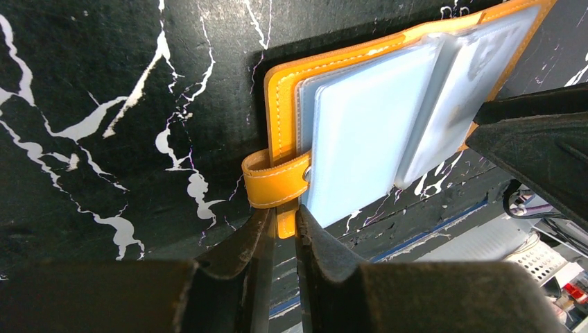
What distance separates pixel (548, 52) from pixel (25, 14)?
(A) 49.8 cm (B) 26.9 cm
B
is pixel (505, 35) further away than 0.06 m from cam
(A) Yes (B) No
A
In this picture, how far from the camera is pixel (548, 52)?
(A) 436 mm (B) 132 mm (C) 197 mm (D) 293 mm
C
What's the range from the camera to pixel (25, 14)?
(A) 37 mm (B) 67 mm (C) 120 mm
B
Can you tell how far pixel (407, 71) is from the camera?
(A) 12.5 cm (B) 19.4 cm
A
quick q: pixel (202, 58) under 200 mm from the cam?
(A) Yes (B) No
A
